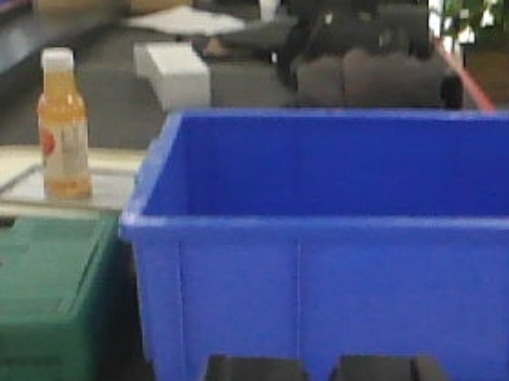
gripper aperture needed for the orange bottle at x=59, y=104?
6.1 cm
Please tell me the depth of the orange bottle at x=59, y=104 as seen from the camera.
119.2 cm
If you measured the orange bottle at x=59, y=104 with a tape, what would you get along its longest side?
19.9 cm
